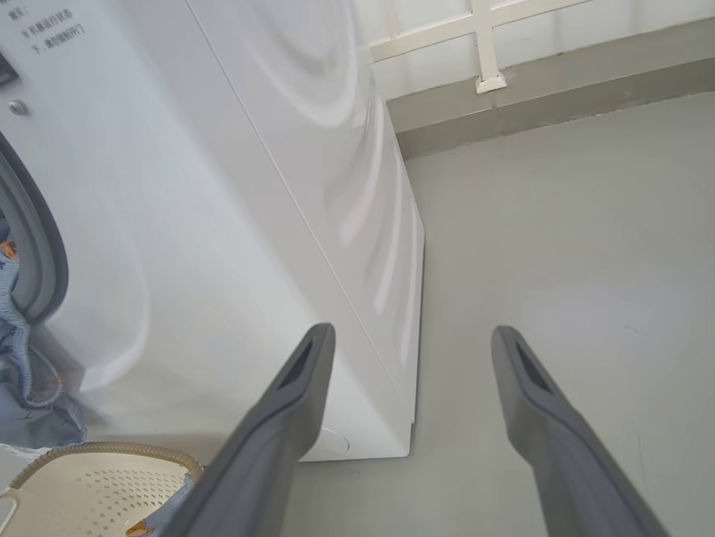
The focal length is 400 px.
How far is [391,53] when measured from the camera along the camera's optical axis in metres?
0.90

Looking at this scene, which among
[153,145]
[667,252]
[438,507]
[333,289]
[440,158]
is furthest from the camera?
[440,158]

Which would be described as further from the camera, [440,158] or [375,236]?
[440,158]

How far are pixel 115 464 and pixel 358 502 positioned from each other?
26.6 centimetres

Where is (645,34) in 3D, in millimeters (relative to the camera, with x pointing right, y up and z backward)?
(687, 562, -874)

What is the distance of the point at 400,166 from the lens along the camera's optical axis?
0.60 meters

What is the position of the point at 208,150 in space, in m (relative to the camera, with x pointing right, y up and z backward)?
(-0.072, 0.058, -0.204)

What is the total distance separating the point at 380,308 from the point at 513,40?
0.91 metres

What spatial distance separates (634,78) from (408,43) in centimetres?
48.1

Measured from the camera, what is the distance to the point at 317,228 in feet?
0.98

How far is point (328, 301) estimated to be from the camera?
0.973ft

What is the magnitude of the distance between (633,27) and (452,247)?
31.00 inches

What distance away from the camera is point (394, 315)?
451 mm

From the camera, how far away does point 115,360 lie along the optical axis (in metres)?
0.36

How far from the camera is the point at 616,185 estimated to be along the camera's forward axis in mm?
632

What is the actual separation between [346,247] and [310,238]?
0.06 m

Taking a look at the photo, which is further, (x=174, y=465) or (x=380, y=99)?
(x=380, y=99)

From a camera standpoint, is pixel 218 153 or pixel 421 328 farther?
pixel 421 328

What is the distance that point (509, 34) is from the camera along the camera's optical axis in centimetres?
96.0

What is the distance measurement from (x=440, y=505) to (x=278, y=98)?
39.0cm

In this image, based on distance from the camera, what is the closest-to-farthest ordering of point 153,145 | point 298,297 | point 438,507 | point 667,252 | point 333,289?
point 153,145
point 298,297
point 333,289
point 438,507
point 667,252

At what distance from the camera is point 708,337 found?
397mm

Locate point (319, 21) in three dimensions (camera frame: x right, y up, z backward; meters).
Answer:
(-0.033, 0.219, -0.359)
